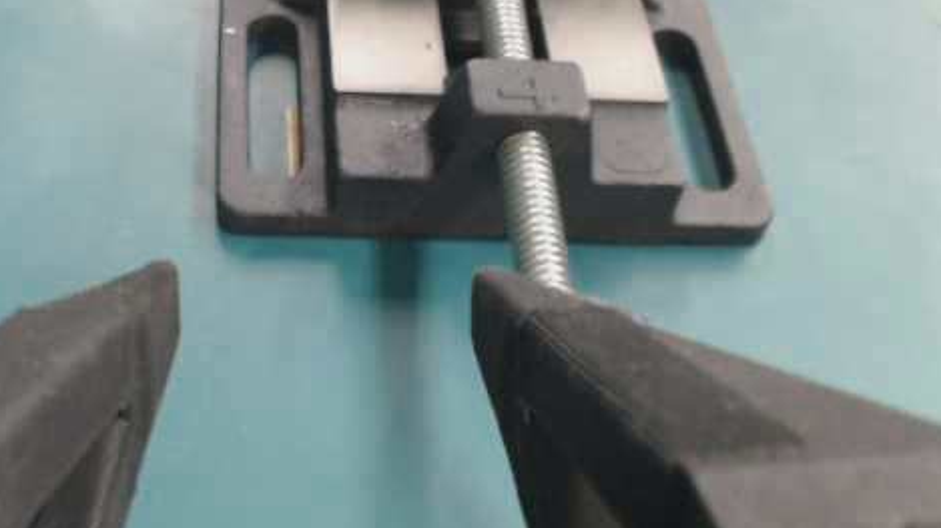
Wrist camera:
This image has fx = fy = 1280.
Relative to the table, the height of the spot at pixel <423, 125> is 3 cm.
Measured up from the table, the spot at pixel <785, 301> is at 0 cm.
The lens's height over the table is 29 cm.
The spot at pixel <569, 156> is 4 cm above the table.
